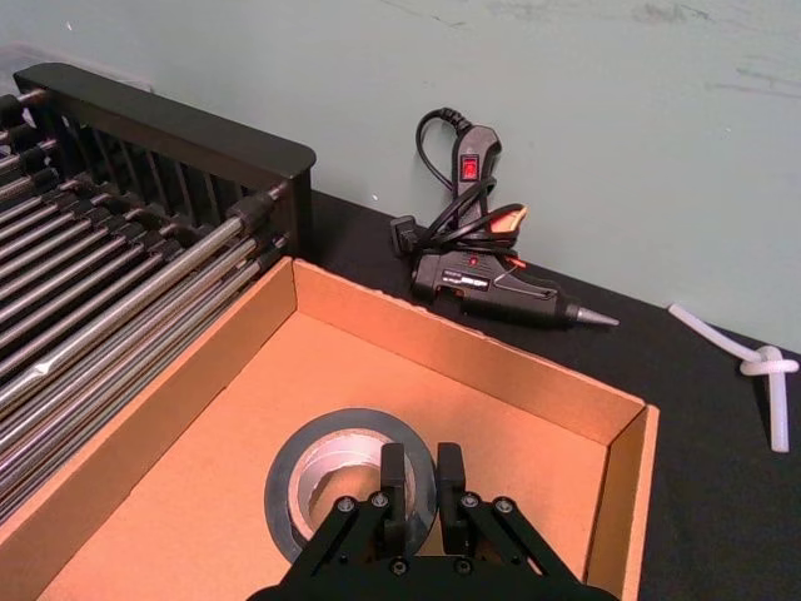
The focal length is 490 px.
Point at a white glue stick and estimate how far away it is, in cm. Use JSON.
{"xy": [766, 371], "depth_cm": 26.9}
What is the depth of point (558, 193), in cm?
30.2
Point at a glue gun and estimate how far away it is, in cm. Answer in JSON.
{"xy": [484, 271], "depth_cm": 29.1}
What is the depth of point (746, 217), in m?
0.262
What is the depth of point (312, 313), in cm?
29.2
